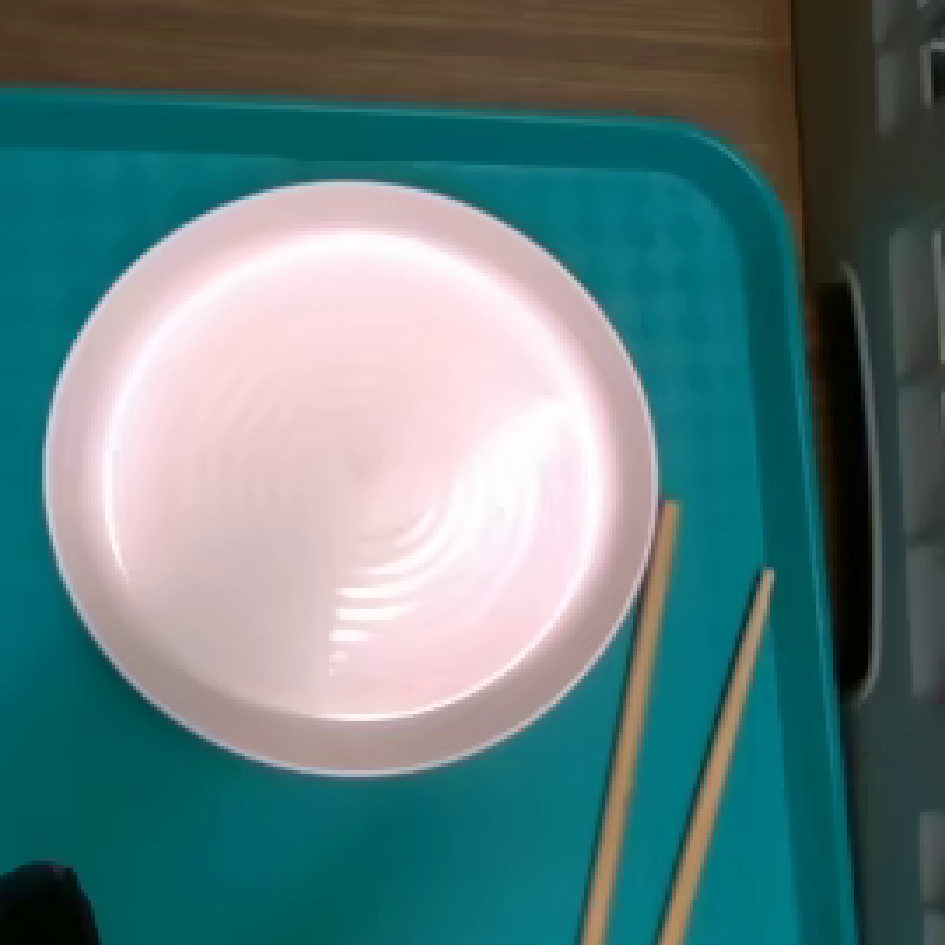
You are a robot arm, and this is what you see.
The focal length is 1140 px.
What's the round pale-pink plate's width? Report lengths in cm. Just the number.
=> 18.7
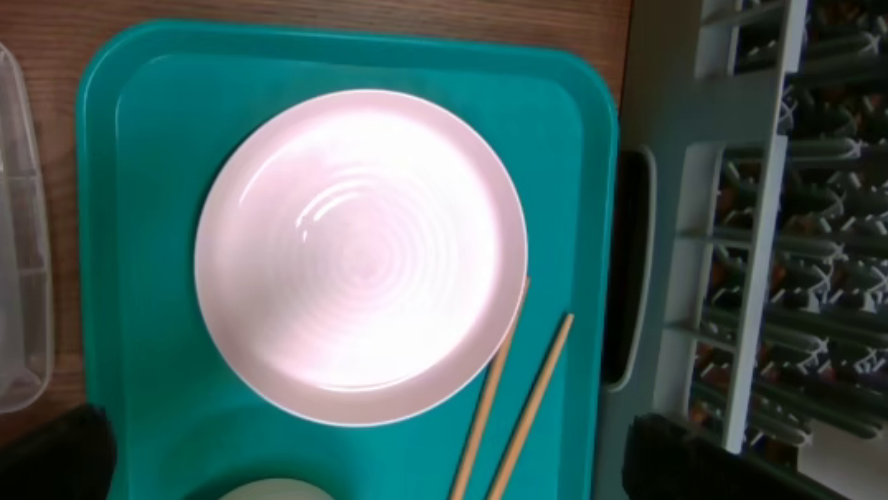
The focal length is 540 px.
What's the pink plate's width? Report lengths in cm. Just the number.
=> 18.7
